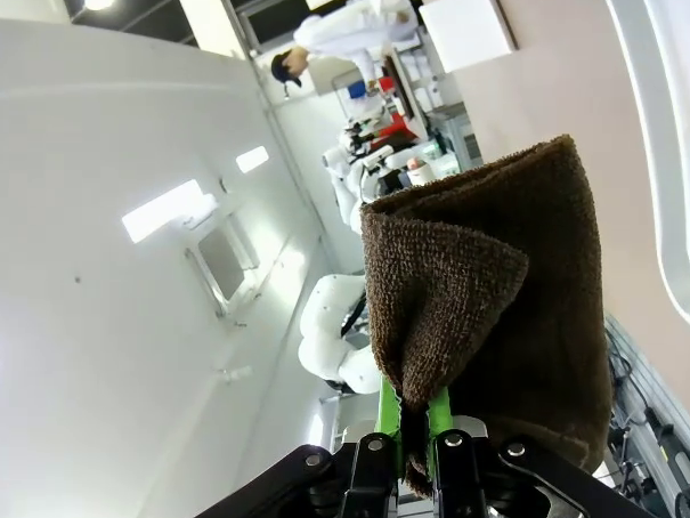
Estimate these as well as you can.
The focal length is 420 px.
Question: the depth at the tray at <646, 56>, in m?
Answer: 0.21

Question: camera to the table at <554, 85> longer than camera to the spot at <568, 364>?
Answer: Yes.

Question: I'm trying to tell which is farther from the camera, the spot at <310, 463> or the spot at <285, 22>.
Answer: spot at <285, 22>

